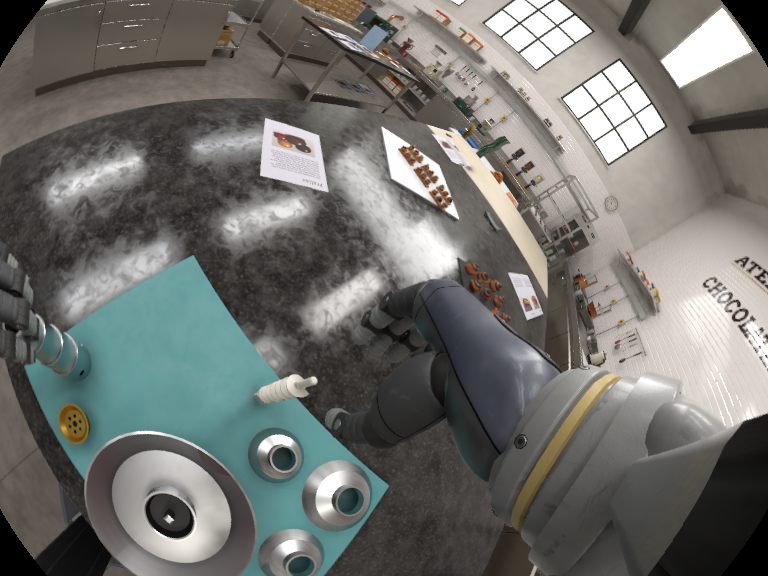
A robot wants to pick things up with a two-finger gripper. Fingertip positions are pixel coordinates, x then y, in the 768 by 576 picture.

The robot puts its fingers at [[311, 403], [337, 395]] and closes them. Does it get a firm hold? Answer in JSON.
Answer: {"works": false, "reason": "misses"}

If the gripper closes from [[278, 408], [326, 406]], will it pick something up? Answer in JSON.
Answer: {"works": false, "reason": "misses"}

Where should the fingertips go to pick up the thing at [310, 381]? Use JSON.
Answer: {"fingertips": [[283, 378], [317, 390]]}

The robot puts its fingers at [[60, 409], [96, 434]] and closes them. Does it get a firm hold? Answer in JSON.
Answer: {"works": true}

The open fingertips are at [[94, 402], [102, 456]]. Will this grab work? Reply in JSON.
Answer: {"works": false, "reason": "slips"}

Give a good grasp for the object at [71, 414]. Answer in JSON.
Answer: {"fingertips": [[73, 397], [83, 450]]}

